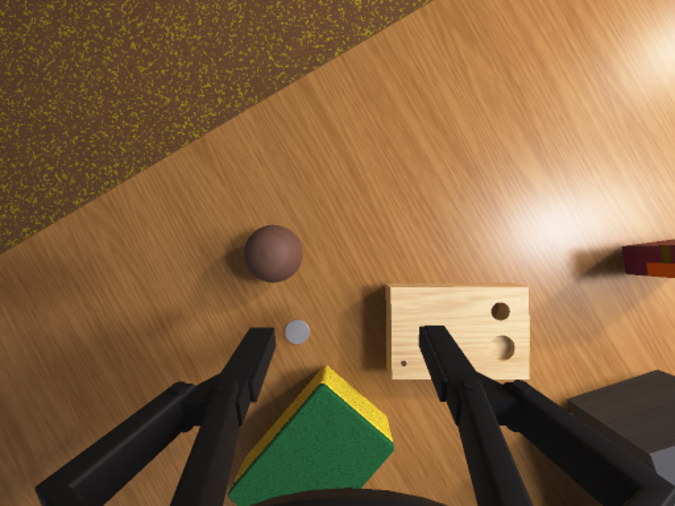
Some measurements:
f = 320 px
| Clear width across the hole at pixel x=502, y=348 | 2 cm |
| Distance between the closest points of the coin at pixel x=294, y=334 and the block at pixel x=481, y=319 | 6 cm |
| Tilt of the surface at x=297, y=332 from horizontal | 0° |
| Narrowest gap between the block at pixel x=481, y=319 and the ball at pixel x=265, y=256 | 7 cm |
